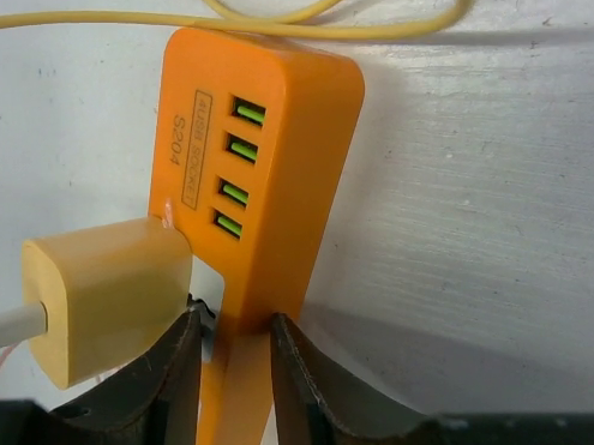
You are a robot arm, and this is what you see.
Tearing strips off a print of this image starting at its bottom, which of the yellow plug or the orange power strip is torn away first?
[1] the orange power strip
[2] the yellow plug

2

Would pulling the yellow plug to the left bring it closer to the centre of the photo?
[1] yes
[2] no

2

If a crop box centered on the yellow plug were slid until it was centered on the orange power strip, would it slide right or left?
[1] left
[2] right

2

